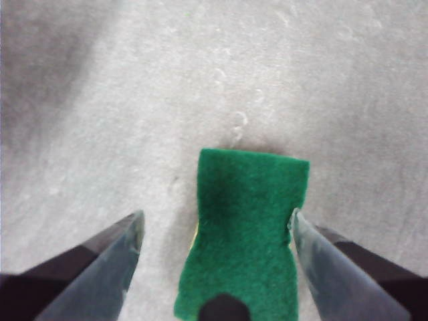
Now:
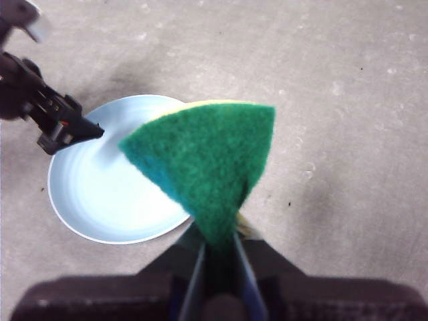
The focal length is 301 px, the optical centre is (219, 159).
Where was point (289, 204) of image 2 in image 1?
hidden
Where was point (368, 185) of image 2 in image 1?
[330, 138]
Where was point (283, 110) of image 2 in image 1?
[190, 22]
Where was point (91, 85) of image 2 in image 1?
out of view
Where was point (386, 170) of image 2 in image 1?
[357, 109]
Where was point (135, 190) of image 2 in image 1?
out of view
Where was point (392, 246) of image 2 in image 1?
[370, 234]
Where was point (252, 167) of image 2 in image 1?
moved
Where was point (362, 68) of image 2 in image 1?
out of view
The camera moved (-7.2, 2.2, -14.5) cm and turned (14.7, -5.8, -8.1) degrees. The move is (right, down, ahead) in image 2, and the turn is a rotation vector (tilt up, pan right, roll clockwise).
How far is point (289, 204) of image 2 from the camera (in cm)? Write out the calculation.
Match in image 1: hidden, so can't triangulate
Depth ≈ 34.5 cm
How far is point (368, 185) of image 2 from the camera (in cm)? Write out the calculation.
Match in image 1: (330, 138)
Lens distortion: small
Corrected for the turn = (330, 138) rotated by (-14.7, 5.8, 8.1) degrees = (365, 236)
Parallax in y = 236 − 185 = 51 px
Pixels from centre = 236 − 159 = 77 px
Depth = (focal length × move down − pixels from centre × move ahead) / parallax = (301 × 2.2 − 77 × (-14.5)) / 51 = (662.2 − (-1116.5)) / 51 = 1778.7 / 51 = 34.9 cm
